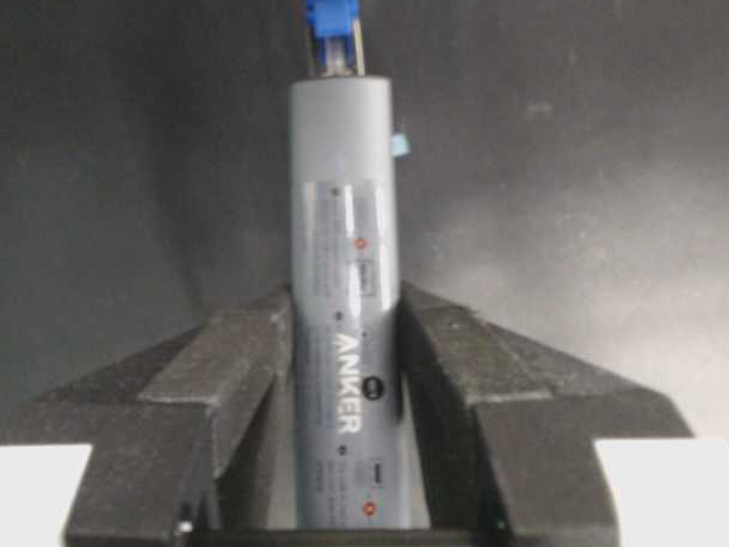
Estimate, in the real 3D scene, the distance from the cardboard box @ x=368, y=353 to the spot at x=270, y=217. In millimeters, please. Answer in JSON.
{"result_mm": null}
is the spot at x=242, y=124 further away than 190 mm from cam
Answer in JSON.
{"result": true}
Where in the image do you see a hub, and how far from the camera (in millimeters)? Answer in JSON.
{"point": [343, 278], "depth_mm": 147}
